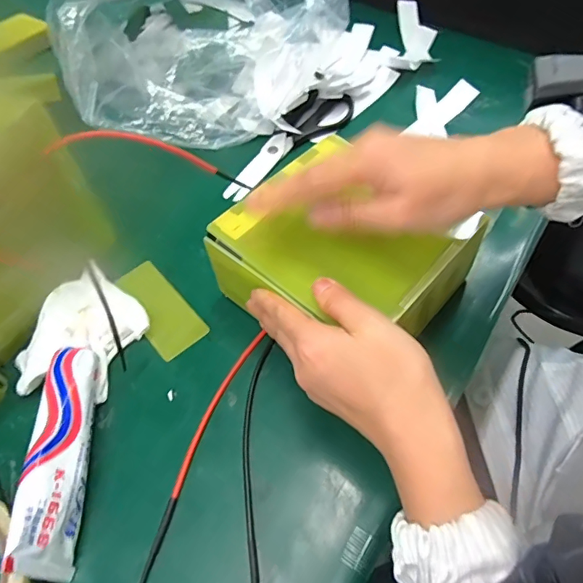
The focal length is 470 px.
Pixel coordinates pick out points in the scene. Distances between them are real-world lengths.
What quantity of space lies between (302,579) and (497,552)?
11.4 cm

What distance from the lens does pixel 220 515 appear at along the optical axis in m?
0.289

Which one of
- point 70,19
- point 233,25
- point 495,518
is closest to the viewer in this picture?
point 495,518

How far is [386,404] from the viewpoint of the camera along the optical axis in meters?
0.235

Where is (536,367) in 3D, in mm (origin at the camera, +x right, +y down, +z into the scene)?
(253, 78, 478)

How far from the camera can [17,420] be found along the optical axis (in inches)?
13.34

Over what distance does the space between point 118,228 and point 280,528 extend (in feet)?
0.954

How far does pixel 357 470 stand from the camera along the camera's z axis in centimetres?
29.6

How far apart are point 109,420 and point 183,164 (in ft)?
0.881

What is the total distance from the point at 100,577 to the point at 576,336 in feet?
2.189

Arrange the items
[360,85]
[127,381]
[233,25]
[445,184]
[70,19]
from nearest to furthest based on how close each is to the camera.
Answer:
1. [445,184]
2. [127,381]
3. [70,19]
4. [360,85]
5. [233,25]

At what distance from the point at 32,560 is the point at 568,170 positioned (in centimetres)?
34.6

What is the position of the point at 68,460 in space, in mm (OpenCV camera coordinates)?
(-135, 102, 291)

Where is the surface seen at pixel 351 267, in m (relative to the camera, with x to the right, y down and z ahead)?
(0.039, -0.016, 0.303)

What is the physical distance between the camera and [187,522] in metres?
0.289

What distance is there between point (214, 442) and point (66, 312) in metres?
0.153

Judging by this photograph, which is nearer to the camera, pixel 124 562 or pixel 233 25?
pixel 124 562

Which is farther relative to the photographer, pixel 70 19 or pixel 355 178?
pixel 70 19

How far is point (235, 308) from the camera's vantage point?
14.89 inches

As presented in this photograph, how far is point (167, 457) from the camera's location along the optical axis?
31.6cm

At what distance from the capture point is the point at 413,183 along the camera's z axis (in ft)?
0.799

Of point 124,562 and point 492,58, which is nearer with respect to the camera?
point 124,562

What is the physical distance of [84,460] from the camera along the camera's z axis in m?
0.300
